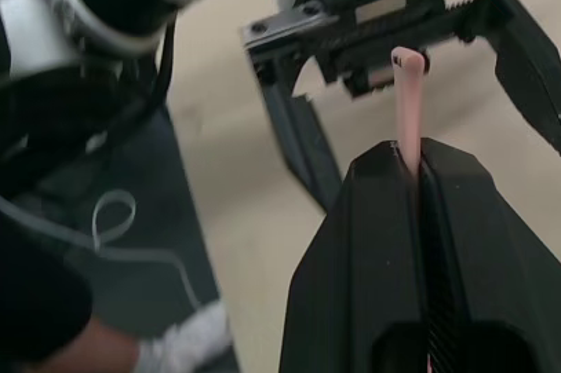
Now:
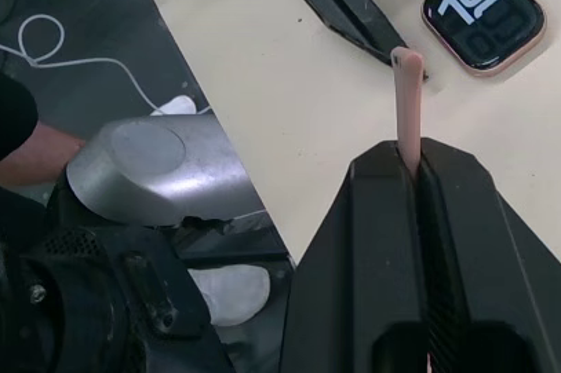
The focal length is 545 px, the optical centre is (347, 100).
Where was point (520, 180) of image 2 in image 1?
out of view
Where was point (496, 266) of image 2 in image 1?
on the gripper
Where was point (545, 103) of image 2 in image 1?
out of view
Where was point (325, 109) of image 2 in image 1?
out of view
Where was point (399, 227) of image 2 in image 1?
on the gripper
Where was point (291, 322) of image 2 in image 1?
on the gripper
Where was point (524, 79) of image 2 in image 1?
out of view
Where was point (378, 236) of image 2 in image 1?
on the gripper
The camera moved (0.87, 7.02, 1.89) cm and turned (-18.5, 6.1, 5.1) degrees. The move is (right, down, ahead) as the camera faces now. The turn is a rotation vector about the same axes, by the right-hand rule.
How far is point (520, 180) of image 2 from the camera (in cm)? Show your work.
In image 1: out of view, so can't triangulate
Estimated depth ≈ 17.9 cm
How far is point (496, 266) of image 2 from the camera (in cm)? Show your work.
In image 1: it moves with the camera, so can't triangulate
Estimated depth ≈ 6.4 cm
